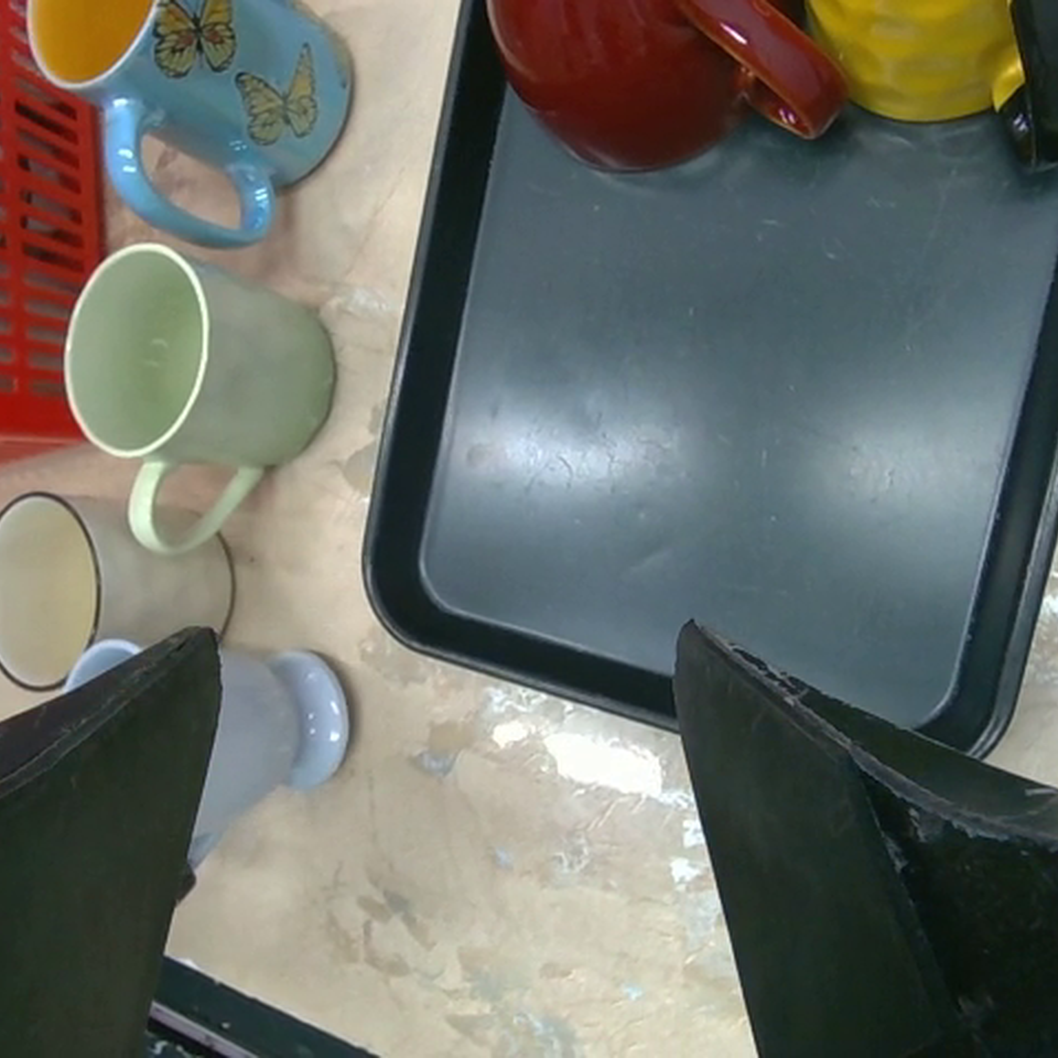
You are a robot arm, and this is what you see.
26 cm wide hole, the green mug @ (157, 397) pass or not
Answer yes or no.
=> Yes
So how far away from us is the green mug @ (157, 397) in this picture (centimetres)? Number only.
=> 40.7
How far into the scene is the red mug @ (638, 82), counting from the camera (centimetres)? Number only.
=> 29.3
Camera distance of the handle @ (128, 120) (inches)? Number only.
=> 13.3
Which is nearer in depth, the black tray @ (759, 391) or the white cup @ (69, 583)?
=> black tray
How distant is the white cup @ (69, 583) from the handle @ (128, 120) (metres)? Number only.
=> 0.218
